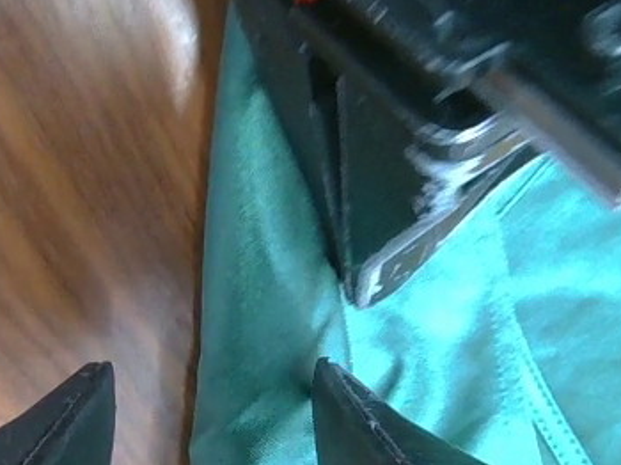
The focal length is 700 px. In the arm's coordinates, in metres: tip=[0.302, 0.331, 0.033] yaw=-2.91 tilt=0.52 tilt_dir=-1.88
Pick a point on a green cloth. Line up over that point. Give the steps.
Green cloth: at (581, 343)
Where the gripper would land: (188, 331)
Gap right in the picture: about 0.118 m
Gap up in the picture: about -0.021 m
Picture right, in the arm's axes = (cos(yaw), sin(yaw)) = (cos(-2.91), sin(-2.91)) = (-0.973, -0.230)
Picture up, in the arm's axes = (-sin(yaw), cos(yaw)) = (0.230, -0.973)
Move = gap right * picture right + gap up * picture up = 0.118 * (-0.973, -0.230) + (-0.021) * (0.230, -0.973) = (-0.120, -0.007) m
Target = tip + move = (0.302, 0.331) + (-0.120, -0.007) = (0.182, 0.324) m
Distance to move = sqrt((-0.120)^2 + (-0.007)^2) = 0.120 m
Lined up to begin with (within 0.02 m)? 0.120 >= 0.02, so no
